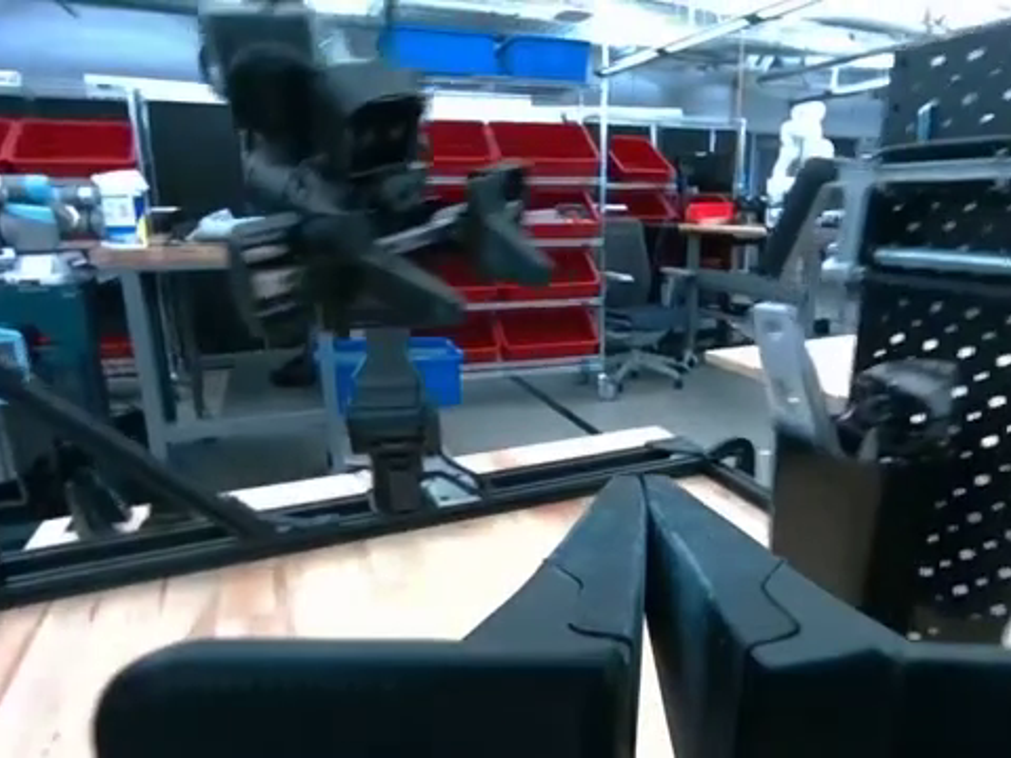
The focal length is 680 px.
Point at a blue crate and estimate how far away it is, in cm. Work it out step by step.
Location: (548, 60)
Edges: (499, 54), (588, 62)
Size in the image = √((588 − 499)² + (62 − 54)²) = 89 px
Physical size ≈ 47.3 cm
Distance = focal length × physical size / size in the image = 680 × 47.3 / 89 = 361.4 cm
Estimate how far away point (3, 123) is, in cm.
338.7
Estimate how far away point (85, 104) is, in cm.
378.9
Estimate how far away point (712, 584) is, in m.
0.069
